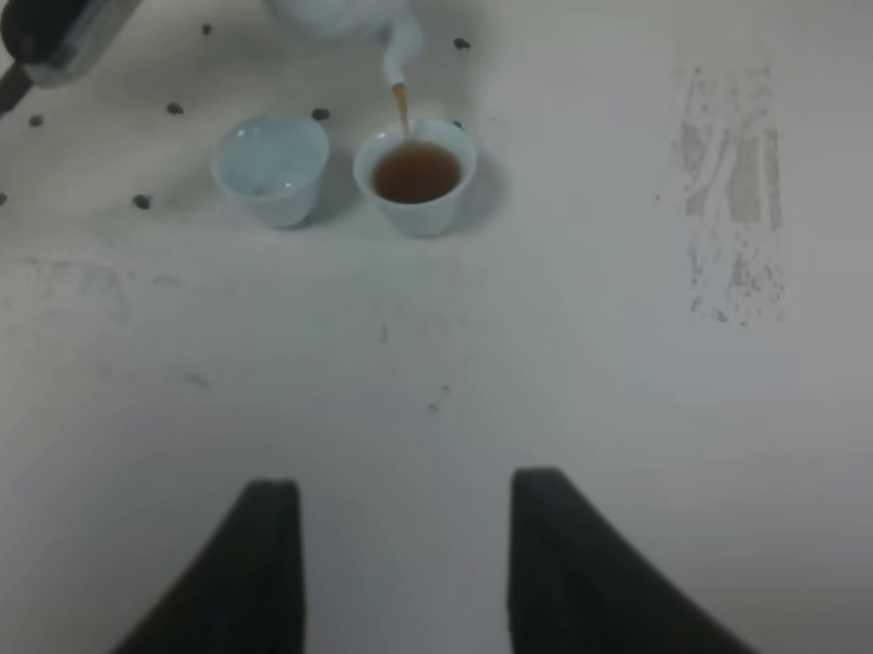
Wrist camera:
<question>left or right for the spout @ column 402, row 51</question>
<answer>right</answer>
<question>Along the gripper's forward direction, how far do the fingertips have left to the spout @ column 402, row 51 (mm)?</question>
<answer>375 millimetres</answer>
